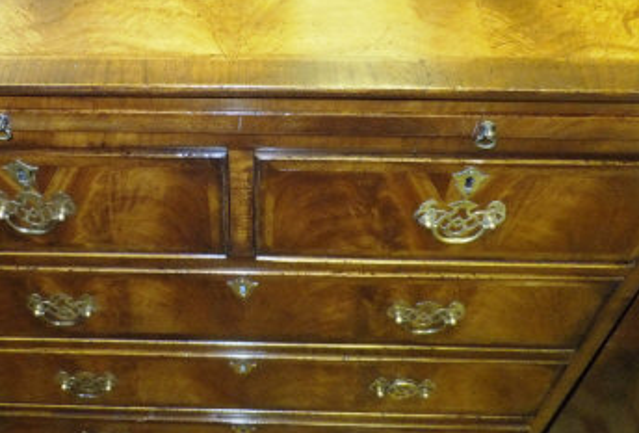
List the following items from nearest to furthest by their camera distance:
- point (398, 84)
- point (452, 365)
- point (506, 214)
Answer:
point (398, 84) < point (506, 214) < point (452, 365)

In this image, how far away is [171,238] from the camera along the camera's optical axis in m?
0.81

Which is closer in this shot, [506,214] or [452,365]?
[506,214]

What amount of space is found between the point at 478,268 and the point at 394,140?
0.75ft

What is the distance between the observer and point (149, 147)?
71 centimetres

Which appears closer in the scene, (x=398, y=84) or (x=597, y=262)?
(x=398, y=84)

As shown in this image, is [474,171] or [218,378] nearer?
[474,171]

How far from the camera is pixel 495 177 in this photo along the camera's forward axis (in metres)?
0.76

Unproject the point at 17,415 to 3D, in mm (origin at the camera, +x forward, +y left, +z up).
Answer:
(1108, 472, -312)

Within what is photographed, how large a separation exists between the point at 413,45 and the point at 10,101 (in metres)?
0.38

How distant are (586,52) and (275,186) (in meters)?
0.32

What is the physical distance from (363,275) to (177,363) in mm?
318

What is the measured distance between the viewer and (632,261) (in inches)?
34.6

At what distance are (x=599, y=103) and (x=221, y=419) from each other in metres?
0.73

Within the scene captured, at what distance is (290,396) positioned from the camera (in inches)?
43.2

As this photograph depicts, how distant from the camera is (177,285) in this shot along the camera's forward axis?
0.88 meters

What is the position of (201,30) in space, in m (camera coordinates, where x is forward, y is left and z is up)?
(0.68, 0.11, 0.18)

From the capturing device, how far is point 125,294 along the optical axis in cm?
89

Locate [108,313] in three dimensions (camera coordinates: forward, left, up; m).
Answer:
(0.92, 0.27, -0.12)

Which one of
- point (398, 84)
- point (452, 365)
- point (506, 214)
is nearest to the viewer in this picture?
point (398, 84)

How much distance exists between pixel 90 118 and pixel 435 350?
22.4 inches

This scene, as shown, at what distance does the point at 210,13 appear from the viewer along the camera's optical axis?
0.69m

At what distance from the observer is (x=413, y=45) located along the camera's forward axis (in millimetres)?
681
